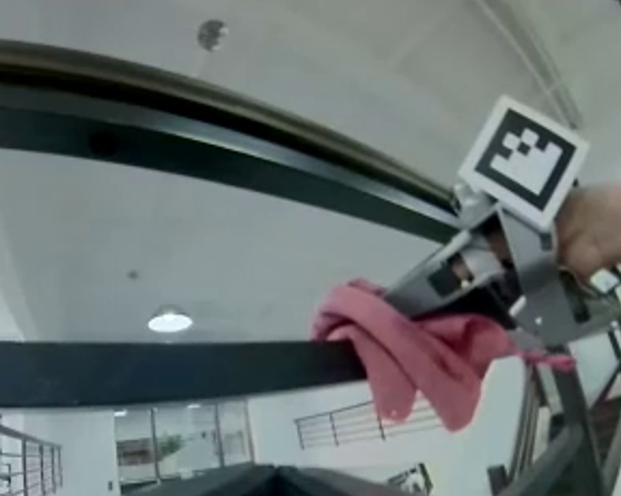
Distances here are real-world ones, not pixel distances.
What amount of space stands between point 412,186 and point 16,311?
355.4cm

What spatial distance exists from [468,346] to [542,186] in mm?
123

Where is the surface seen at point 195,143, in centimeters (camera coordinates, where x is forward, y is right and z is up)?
(24.2, -8.7, 8.4)

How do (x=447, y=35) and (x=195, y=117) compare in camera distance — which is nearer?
(x=195, y=117)

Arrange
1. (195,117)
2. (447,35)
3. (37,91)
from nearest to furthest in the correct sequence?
(37,91), (195,117), (447,35)

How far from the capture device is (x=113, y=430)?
501.9 cm

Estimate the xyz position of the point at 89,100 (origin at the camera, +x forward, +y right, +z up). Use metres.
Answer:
(0.194, -0.151, 0.111)

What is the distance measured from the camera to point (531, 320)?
0.226m

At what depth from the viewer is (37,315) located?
2.764m

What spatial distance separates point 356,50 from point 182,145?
2688 mm

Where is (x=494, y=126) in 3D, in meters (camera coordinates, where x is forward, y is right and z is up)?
(0.211, 0.126, 0.085)

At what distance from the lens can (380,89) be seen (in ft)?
9.224

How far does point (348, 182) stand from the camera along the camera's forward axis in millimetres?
333

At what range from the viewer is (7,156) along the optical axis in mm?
1337

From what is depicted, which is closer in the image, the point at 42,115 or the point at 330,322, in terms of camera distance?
the point at 42,115

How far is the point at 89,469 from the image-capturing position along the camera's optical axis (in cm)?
431.6

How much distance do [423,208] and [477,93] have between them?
351.9 cm

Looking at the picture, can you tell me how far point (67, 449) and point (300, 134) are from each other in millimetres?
7081

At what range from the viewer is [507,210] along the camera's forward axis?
204mm

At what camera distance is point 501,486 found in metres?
2.232

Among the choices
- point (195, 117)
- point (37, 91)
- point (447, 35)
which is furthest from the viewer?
point (447, 35)

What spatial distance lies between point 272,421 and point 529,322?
8.130 m
